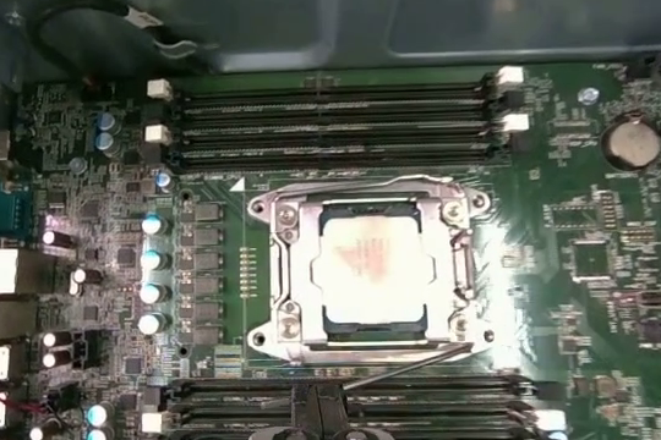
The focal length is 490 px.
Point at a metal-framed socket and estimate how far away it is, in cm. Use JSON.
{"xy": [287, 282], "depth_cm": 20.2}
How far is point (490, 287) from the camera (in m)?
0.203
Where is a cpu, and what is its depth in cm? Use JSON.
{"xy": [372, 269], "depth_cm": 19.9}
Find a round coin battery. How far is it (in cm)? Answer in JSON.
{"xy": [629, 141], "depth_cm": 20.5}
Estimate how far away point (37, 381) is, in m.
0.205
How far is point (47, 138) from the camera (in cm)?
22.4
